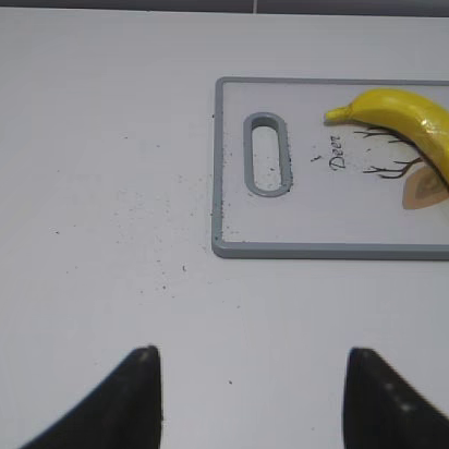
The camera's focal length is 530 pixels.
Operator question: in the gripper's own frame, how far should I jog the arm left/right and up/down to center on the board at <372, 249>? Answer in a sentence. Go 9.5 cm right and 7.4 cm down.
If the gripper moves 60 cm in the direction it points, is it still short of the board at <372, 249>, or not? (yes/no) no
